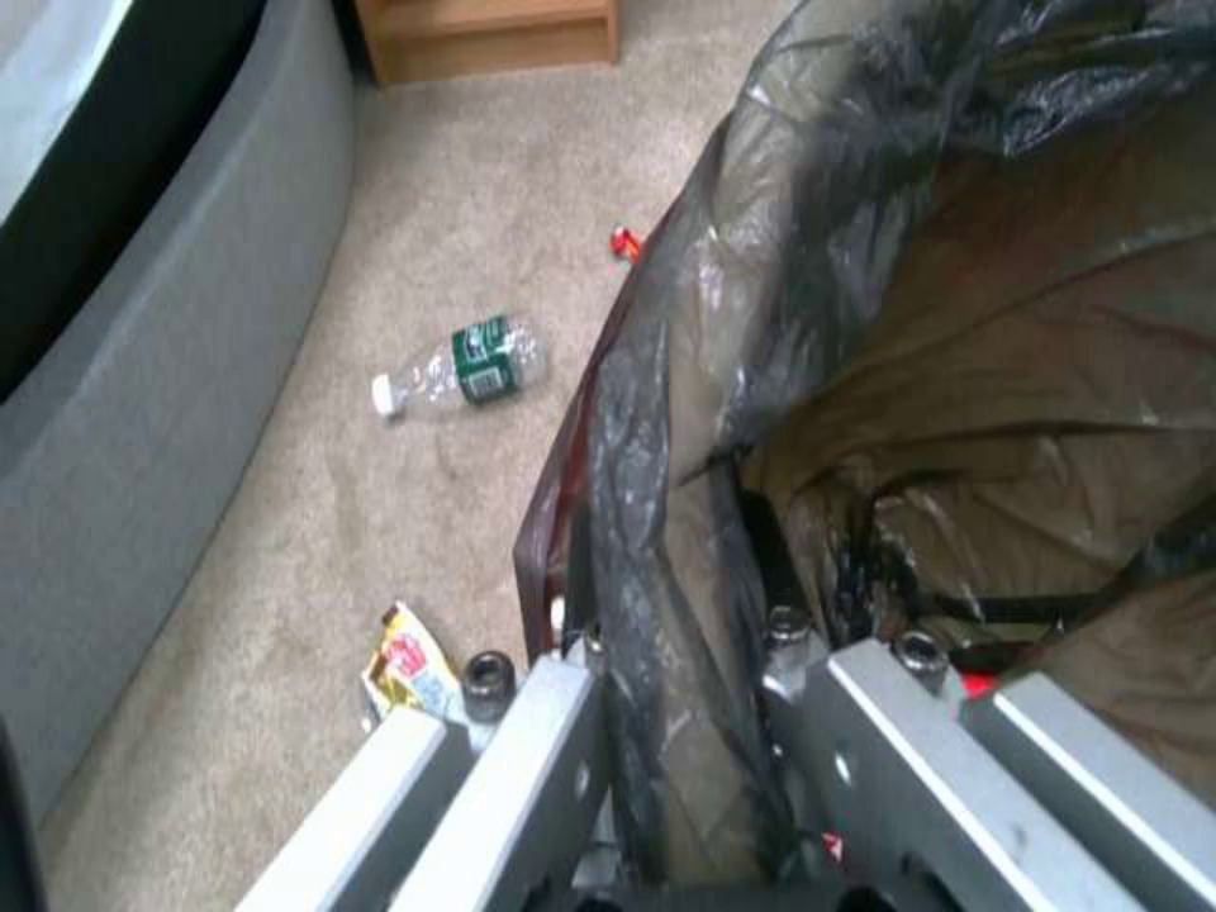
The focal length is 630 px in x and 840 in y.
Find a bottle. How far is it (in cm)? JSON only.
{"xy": [492, 359], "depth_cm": 67.3}
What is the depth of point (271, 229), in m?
0.701
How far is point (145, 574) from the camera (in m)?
0.562
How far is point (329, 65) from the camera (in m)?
0.850
